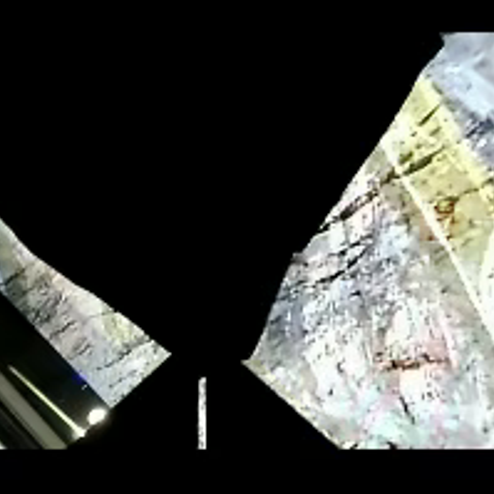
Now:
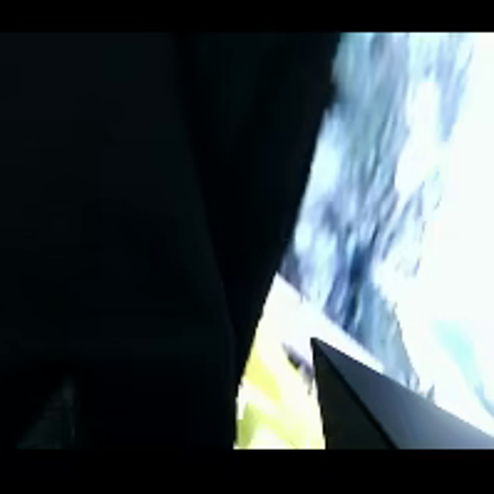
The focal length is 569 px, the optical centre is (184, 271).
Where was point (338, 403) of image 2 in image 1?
on the gripper
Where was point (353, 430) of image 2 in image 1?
on the gripper
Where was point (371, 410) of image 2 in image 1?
on the gripper
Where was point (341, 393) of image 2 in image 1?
on the gripper
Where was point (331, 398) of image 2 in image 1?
on the gripper
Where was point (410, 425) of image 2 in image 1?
on the gripper
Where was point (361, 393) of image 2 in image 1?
on the gripper
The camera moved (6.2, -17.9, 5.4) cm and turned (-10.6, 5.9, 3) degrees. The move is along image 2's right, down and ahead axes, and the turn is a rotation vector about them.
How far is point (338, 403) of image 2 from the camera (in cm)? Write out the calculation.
Same point in image 1: it moves with the camera, so can't triangulate
Depth ≈ 17.2 cm
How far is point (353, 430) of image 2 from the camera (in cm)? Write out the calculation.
Same point in image 1: it moves with the camera, so can't triangulate
Depth ≈ 16.2 cm
